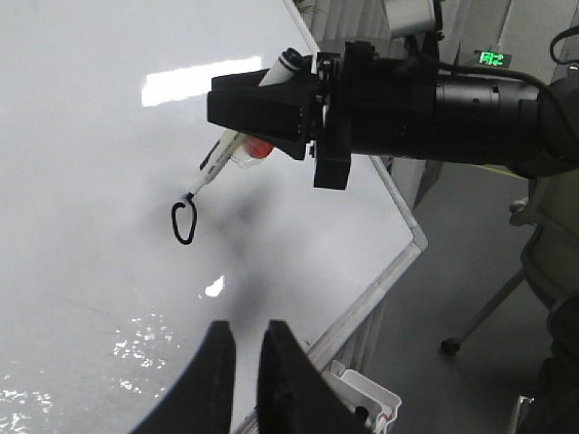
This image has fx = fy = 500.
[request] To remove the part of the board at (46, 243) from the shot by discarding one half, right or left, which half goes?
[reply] left
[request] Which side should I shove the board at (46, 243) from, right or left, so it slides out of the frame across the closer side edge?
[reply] right
